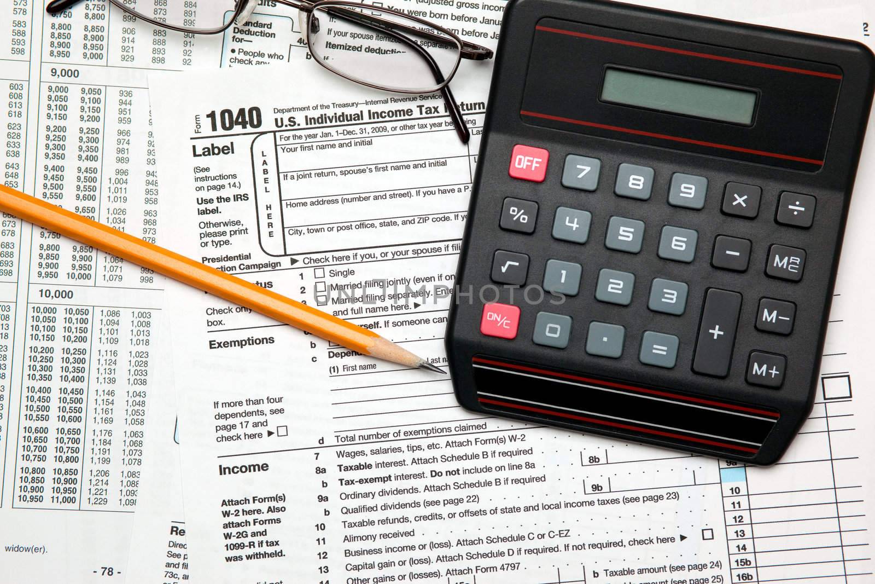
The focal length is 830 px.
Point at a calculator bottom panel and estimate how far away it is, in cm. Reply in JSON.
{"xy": [621, 407], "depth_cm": 22.0}
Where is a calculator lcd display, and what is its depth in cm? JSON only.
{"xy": [678, 96], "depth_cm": 22.0}
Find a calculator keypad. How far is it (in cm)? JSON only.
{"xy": [659, 289], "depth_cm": 21.5}
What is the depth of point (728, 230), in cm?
21.6
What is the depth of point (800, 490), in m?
0.226
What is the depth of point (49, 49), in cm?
24.4
